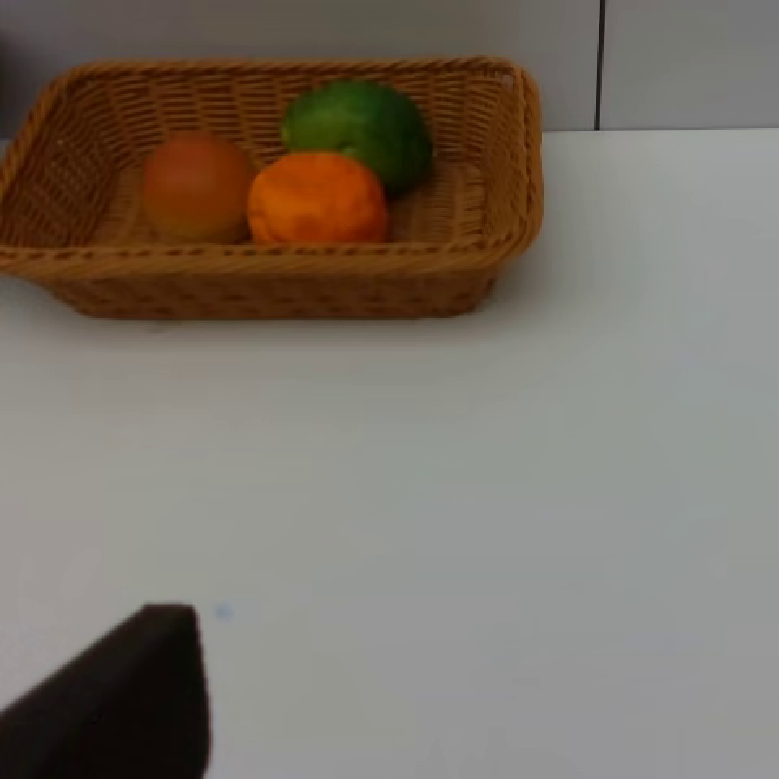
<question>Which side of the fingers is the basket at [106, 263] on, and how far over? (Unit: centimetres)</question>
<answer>19.6 centimetres to the left</answer>
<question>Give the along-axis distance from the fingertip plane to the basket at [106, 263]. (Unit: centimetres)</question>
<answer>38.5 centimetres</answer>
